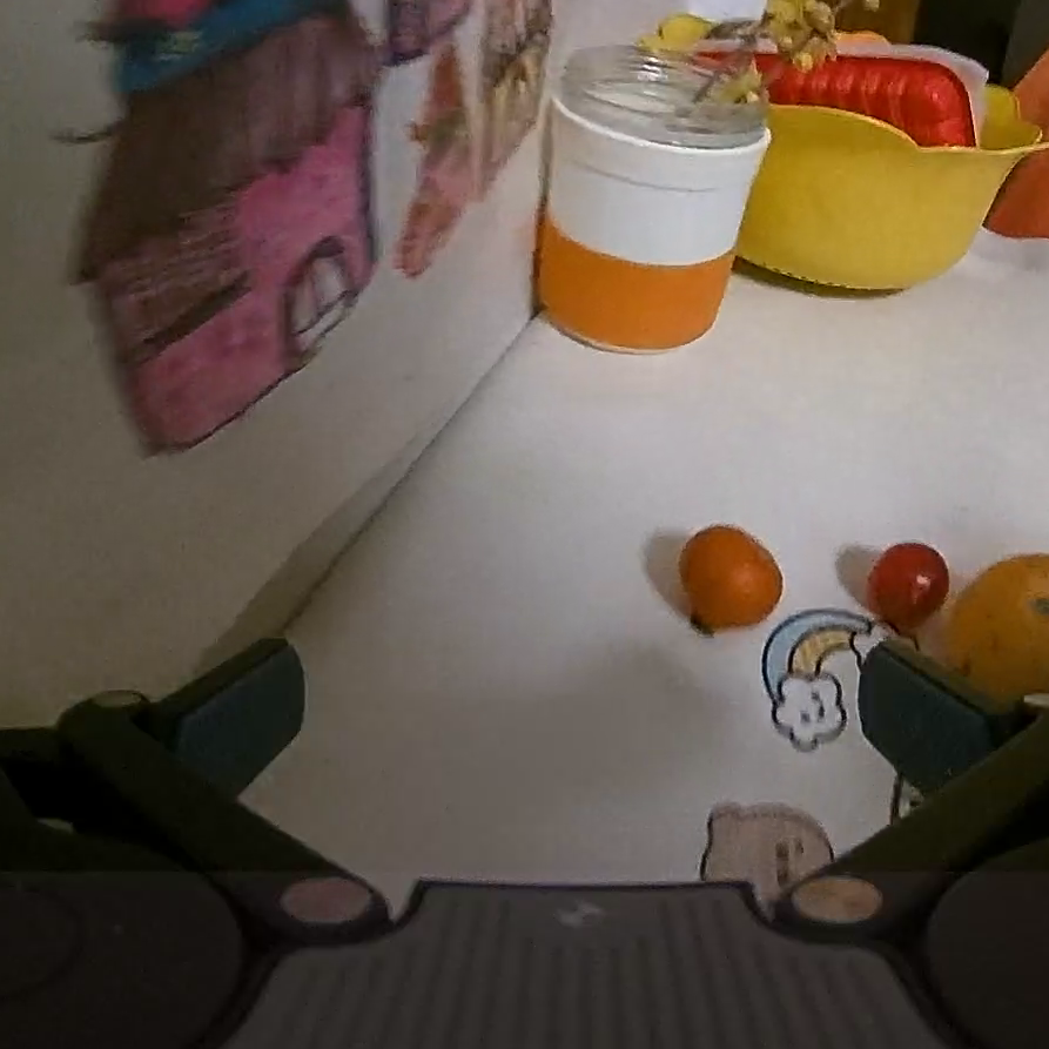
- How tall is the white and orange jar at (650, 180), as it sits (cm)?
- about 10.2 cm
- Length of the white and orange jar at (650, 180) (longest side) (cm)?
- about 11.8 cm
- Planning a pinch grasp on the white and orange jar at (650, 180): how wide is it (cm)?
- about 7.3 cm
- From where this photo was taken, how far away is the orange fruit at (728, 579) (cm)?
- about 22.2 cm
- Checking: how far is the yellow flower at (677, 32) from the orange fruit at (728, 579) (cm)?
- about 34.1 cm
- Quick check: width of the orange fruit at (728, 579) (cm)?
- about 2.5 cm
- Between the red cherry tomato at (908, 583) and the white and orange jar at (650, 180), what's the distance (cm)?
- about 15.9 cm
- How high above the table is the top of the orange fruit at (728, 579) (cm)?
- about 2.4 cm
